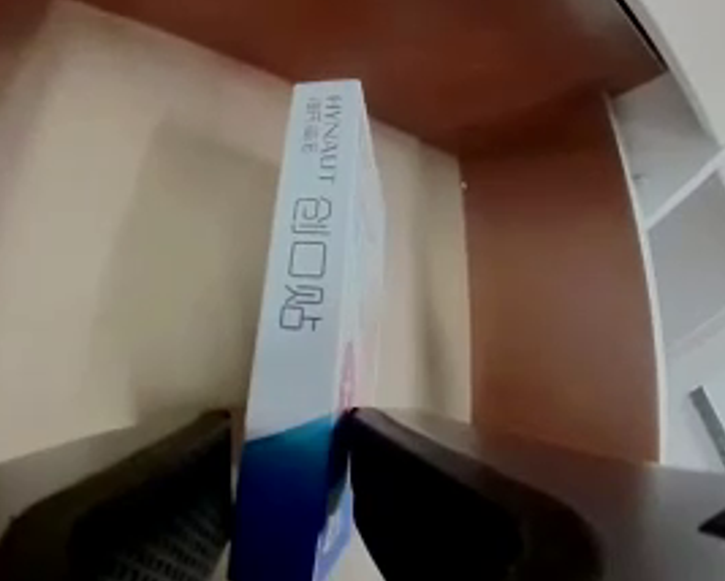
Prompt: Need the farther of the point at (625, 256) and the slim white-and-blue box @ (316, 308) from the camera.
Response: The point at (625, 256).

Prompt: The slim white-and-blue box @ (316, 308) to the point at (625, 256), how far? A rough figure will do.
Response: 15 centimetres.

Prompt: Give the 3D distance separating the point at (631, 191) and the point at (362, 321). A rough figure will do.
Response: 14 centimetres.

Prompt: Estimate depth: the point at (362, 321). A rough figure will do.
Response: 12 centimetres.

